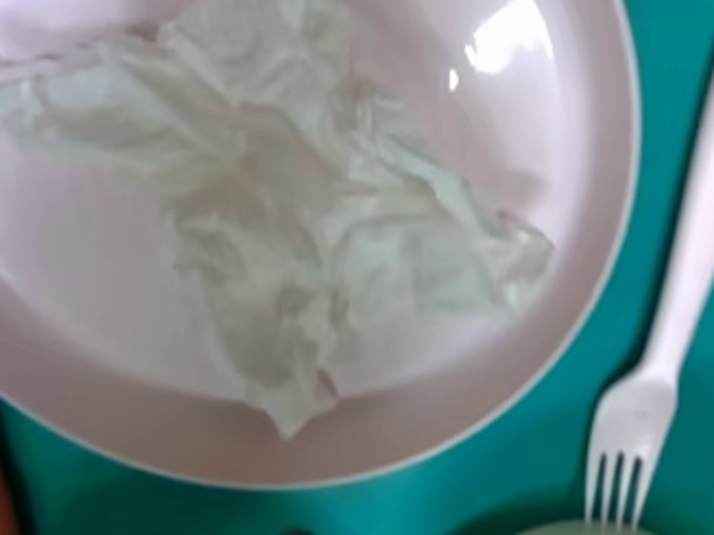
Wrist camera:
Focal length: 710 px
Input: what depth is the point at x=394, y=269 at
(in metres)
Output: 0.200 metres
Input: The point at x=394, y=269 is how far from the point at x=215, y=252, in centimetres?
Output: 4.9 centimetres
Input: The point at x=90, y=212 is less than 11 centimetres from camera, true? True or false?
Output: false
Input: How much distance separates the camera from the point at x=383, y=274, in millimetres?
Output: 200 millimetres
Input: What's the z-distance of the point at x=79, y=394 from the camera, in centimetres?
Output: 21.0 centimetres
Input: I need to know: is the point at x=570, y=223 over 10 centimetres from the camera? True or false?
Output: true
